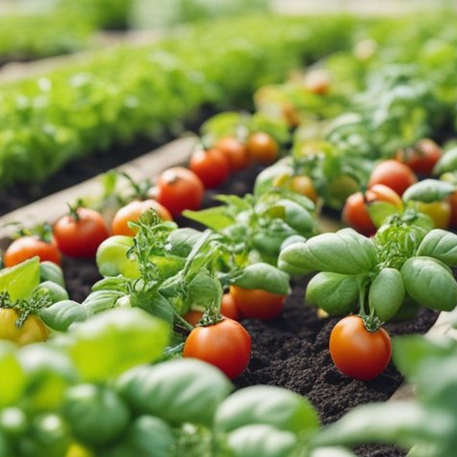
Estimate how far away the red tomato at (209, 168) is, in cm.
439.5
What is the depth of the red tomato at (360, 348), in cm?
273.8
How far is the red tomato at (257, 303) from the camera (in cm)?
320.1
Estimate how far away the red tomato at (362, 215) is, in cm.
368.6
